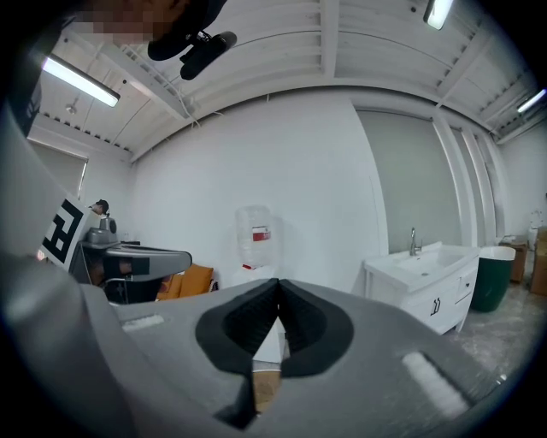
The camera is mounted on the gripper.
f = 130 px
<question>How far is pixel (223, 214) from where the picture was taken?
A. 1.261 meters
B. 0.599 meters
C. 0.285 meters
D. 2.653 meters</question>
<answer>A</answer>
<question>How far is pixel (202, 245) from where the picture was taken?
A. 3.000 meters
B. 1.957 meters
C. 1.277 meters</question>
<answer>C</answer>
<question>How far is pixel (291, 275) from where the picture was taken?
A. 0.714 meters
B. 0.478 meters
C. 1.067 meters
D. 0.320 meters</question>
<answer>C</answer>
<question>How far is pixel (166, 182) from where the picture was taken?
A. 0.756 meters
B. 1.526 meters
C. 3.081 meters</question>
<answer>B</answer>
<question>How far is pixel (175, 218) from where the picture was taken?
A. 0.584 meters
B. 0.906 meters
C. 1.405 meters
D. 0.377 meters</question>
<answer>C</answer>
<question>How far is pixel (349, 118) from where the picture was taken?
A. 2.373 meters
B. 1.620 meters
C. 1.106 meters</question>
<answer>C</answer>
